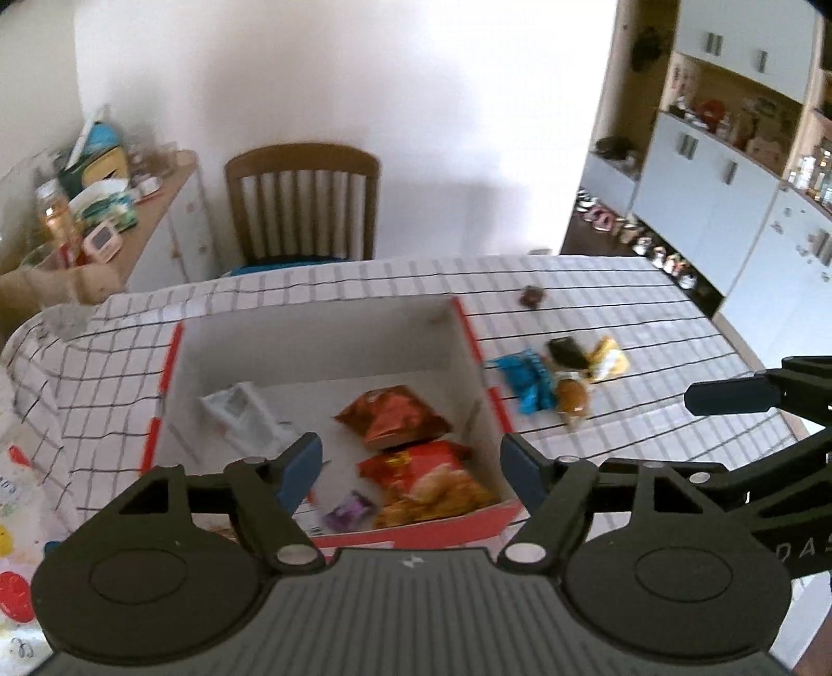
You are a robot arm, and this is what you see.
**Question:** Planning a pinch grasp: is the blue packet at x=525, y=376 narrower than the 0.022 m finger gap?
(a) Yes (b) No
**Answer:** b

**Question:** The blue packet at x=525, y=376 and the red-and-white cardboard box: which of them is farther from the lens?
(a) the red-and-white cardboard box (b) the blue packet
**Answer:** b

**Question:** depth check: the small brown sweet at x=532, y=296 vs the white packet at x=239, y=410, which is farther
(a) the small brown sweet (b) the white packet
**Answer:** a

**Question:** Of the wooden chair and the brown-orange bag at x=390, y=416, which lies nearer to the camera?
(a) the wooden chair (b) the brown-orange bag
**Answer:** b

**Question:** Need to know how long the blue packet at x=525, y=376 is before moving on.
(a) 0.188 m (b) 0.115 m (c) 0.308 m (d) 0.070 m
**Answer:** d

